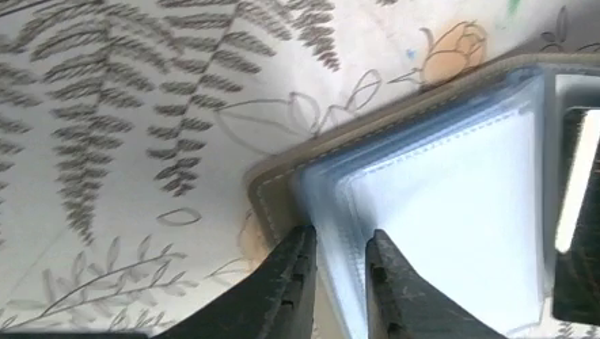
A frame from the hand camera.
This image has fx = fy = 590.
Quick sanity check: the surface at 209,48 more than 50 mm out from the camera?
Yep
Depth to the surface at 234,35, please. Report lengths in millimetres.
120 mm
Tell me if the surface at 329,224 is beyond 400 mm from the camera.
Nope
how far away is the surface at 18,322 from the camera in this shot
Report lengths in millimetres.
137 mm
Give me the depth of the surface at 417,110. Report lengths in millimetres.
144 mm
